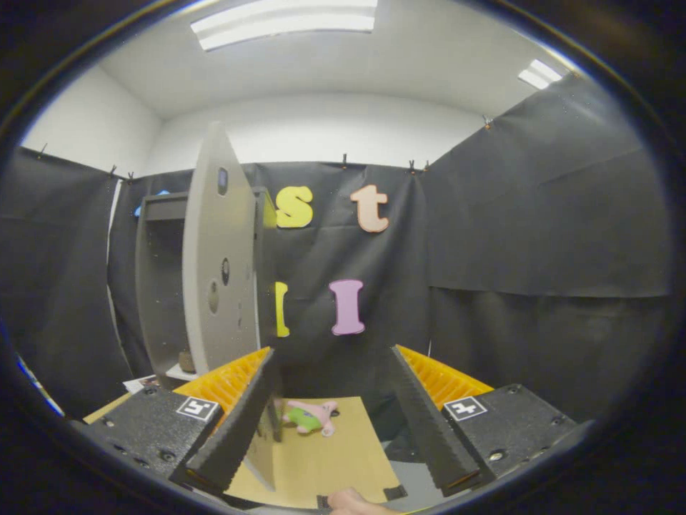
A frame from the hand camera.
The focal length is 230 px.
### In this image, is the surface at [492, 167] over 20 inches away from the camera?
yes

### In this image, is the pink-green plush shoe near [311, 416] over 60 inches away from the camera?
no

### In this image, is the surface at [406, 261] over 20 inches away from the camera?
yes

### In this image, is the surface at [354, 171] over 20 inches away from the camera?
yes

### In this image, is the surface at [386, 342] over 20 inches away from the camera?
yes

